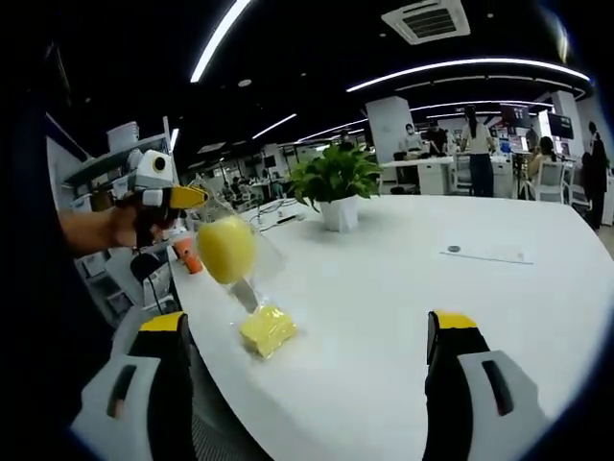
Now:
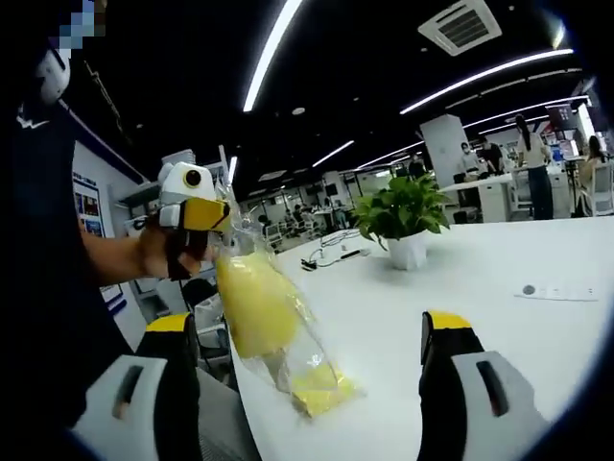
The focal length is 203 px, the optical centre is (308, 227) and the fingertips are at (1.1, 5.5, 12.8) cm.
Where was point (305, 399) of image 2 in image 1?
[255, 338]
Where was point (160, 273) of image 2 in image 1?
[129, 242]
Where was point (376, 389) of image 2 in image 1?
[315, 328]
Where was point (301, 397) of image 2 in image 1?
[252, 337]
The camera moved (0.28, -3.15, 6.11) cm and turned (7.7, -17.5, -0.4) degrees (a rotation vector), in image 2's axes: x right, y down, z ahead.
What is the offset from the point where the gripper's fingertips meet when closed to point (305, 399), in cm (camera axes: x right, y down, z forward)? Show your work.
Same point in image 1: (255, 338)
Lens distortion: too large to triangulate
Depth by eye ≈ 22.7 cm
Right of the camera ≈ -0.4 cm
Down from the camera ≈ 26.4 cm
From the fingertips = (right, down, depth) - fingertips = (-0.4, 26.4, 22.7) - (1.1, 5.5, 12.8) = (-1.5, 20.9, 9.9) cm
Between the fingers? no
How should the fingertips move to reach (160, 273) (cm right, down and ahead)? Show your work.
Same point in image 1: (129, 242)
Lens distortion: too large to triangulate
Depth by eye ≈ 22.2 cm
Right of the camera ≈ -20.6 cm
Down from the camera ≈ 6.4 cm
From the fingertips = (right, down, depth) - fingertips = (-20.6, 6.4, 22.2) - (1.1, 5.5, 12.8) = (-21.7, 0.9, 9.4) cm
Between the fingers? no
